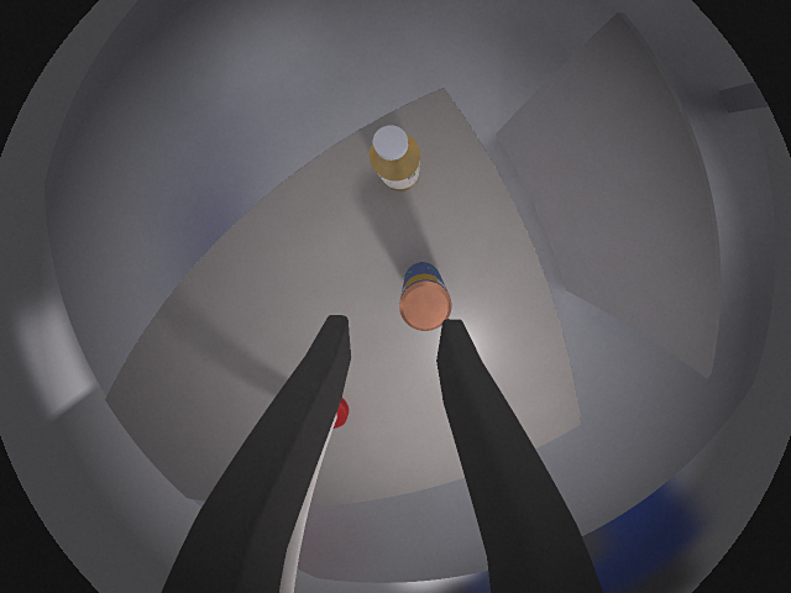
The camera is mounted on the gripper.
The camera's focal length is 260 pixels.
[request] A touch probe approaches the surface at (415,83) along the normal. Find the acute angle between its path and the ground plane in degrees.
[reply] about 90 deg
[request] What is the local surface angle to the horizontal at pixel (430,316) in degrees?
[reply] about 0 deg
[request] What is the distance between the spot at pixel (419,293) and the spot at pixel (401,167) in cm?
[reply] about 12.5 centimeters
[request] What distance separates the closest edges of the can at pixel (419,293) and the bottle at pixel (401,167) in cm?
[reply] about 10.6 centimeters
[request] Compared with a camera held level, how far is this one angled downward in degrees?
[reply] about 73 deg
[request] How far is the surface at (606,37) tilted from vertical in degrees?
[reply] about 0 deg
